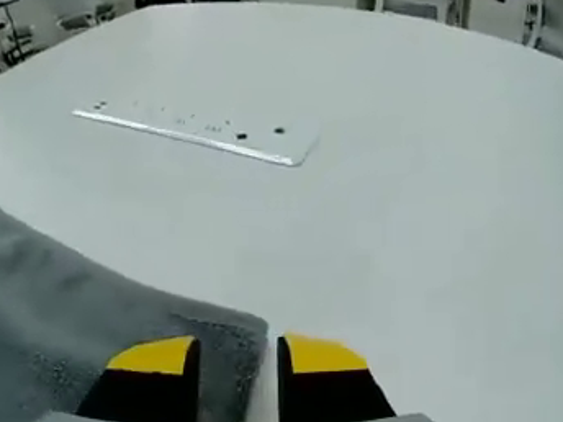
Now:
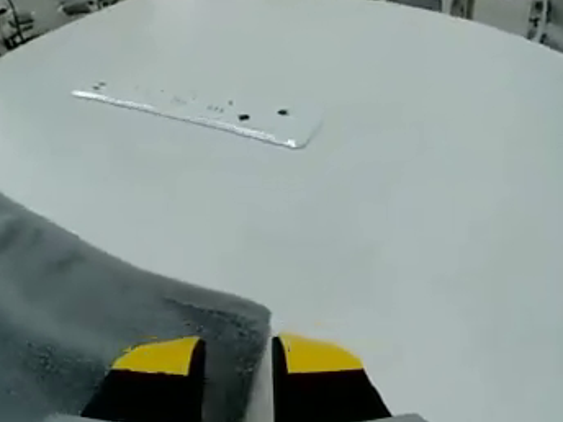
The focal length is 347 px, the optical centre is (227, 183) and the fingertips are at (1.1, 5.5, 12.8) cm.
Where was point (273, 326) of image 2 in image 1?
[270, 338]
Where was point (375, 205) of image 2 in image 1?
[368, 219]
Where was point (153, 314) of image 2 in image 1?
[159, 330]
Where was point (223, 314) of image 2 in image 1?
[224, 327]
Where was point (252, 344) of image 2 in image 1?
[251, 354]
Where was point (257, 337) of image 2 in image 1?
[256, 347]
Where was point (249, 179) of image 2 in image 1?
[247, 197]
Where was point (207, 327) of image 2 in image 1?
[208, 340]
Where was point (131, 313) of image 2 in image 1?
[139, 328]
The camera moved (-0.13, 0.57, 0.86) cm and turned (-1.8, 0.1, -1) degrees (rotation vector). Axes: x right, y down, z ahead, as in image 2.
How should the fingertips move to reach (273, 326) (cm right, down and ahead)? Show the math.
Same point in image 1: (270, 338)
Lens distortion: too large to triangulate
Depth by eye ≈ 14.9 cm
Right of the camera ≈ 2.1 cm
Down from the camera ≈ 6.6 cm
From the fingertips = (right, down, depth) - fingertips = (2.1, 6.6, 14.9) - (1.1, 5.5, 12.8) = (1.0, 1.1, 2.1) cm
If I closed now, would that point be between the fingertips? no
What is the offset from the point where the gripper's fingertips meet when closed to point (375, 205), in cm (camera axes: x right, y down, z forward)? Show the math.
Same point in image 1: (368, 219)
Lens distortion: small
With the camera's turn undone = (368, 219) rotated by (1.8, -0.1, 1) degrees = (366, 210)
Shift in x = 366 - 375 = -9 px, too small to triangulate
Depth by eye ≈ 19.8 cm
Right of the camera ≈ 9.1 cm
Down from the camera ≈ 1.3 cm
From the fingertips = (right, down, depth) - fingertips = (9.1, 1.3, 19.8) - (1.1, 5.5, 12.8) = (8.0, -4.2, 7.0) cm
If I closed now, would that point be between the fingertips? no
